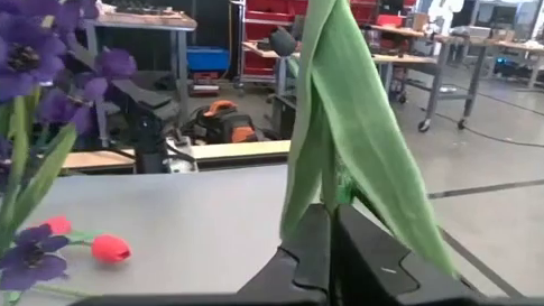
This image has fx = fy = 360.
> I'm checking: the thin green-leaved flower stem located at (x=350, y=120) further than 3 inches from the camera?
yes
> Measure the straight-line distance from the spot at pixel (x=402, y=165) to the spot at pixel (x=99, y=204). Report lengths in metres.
0.584
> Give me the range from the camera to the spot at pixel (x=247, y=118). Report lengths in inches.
80.9
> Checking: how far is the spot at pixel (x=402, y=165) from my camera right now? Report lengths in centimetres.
10.6
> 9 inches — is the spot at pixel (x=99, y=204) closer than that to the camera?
no
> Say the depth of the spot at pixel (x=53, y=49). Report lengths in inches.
8.4
